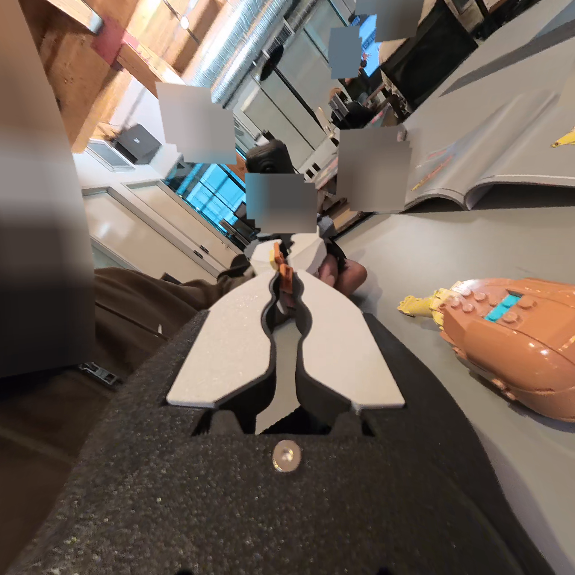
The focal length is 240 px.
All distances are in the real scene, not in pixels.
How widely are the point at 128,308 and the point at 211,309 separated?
0.282 m

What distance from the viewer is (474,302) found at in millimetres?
122

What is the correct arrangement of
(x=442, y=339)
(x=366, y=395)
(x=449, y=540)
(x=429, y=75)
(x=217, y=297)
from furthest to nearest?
1. (x=429, y=75)
2. (x=217, y=297)
3. (x=442, y=339)
4. (x=366, y=395)
5. (x=449, y=540)

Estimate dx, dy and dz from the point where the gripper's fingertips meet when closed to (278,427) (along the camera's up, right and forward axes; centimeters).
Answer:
(-12.2, -0.7, 5.2)

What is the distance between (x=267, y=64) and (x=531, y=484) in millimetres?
3722

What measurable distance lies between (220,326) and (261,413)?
22.0 centimetres

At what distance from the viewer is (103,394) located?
22.5 centimetres

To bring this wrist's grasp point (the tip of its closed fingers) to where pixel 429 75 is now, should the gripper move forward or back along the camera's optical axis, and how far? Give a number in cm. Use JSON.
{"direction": "forward", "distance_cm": 153.3}

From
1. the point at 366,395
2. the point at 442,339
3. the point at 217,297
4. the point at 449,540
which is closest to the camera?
the point at 449,540

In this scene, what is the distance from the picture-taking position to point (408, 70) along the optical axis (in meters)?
1.695

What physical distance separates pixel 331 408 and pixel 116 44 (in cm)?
365.5

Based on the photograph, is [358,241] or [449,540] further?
[358,241]

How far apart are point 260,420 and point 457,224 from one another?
0.283 meters

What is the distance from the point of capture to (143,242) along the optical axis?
288.0 cm

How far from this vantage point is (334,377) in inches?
2.79

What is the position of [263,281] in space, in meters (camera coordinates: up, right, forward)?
(0.003, -0.011, 0.114)

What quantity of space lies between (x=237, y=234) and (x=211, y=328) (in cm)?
191.2

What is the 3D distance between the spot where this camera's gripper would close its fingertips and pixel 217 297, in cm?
33.5

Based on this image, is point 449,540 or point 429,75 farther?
point 429,75

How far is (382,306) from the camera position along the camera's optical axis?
0.774 ft

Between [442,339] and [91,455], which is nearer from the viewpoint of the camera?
[91,455]

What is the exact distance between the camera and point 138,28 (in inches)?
96.25

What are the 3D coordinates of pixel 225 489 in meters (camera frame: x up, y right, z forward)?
(-0.038, -0.012, 0.045)

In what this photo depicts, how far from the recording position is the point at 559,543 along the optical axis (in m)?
0.085

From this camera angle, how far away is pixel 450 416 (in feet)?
0.204

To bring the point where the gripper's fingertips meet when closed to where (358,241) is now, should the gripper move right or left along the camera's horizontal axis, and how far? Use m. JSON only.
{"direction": "right", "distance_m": 0.111}

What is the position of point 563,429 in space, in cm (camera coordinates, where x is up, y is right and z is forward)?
(-5.9, 11.5, 10.1)
